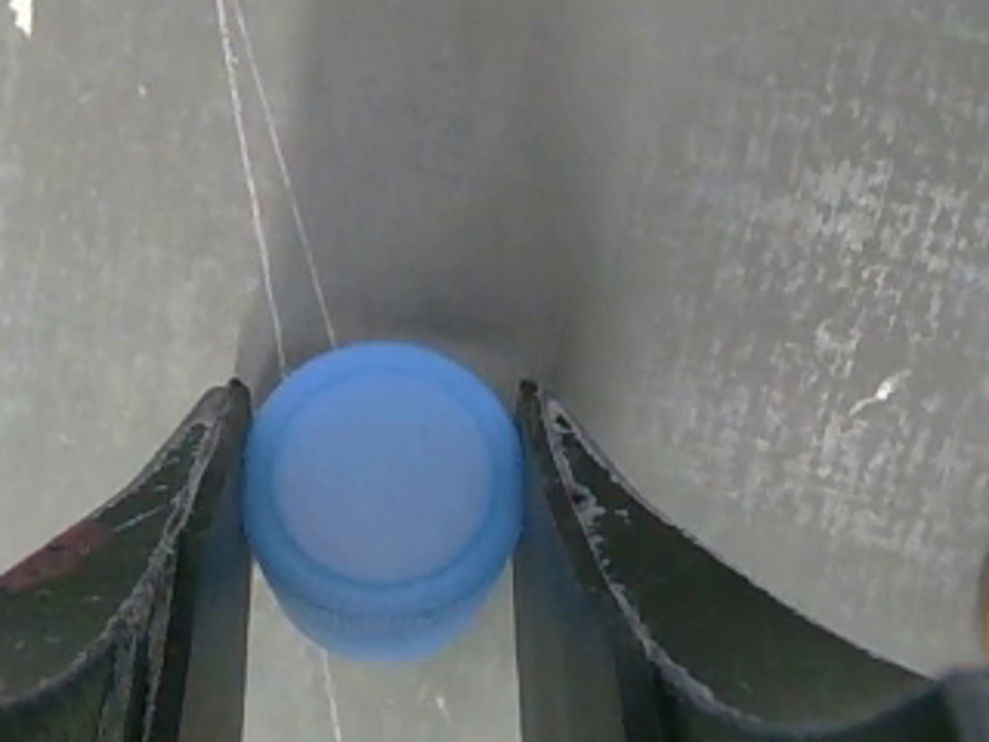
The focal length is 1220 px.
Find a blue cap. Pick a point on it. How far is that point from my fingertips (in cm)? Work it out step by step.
Where the fingertips would meet: pixel (395, 416), depth: about 14.9 cm
Blue cap: pixel (381, 496), depth: about 12.3 cm
Ahead = object depth - fingertip depth = 12.3 - 14.9 = -2.6 cm
Right of the fingertips: about -0.1 cm
Down from the fingertips: about 0.5 cm
Total distance = sqrt(ahead^2 + right^2 + down^2) = sqrt((-2.6)^2 + (-0.1)^2 + 0.5^2) = 2.6 cm
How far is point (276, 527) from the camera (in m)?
0.10
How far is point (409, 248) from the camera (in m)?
0.15
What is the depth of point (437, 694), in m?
0.16
